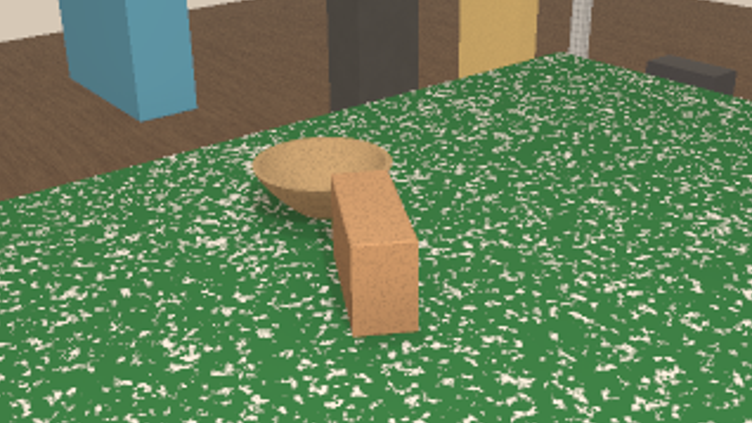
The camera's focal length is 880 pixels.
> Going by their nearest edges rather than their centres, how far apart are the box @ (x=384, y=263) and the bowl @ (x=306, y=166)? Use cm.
2 centimeters
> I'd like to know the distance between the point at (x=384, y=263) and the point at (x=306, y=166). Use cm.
18 centimeters
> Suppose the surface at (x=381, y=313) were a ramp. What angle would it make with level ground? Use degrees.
90°
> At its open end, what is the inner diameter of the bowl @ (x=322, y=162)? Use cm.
8 centimeters
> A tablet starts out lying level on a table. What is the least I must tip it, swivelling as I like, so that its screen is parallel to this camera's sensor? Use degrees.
64°
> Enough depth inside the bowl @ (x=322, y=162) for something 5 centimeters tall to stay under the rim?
no
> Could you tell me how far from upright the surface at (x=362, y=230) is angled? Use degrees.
89°
